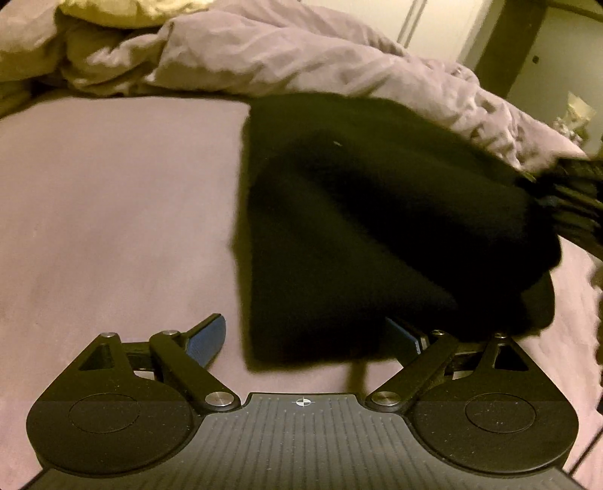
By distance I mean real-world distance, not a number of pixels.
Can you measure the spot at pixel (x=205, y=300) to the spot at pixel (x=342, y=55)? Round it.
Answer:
17 inches
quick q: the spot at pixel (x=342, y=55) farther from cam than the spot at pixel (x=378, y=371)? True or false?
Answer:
true
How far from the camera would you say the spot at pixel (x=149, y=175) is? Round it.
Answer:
9 inches
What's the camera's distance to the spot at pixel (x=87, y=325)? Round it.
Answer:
5 inches
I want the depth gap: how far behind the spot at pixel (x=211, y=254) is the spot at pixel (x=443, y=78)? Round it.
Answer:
10 inches
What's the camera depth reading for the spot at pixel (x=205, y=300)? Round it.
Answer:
7 inches
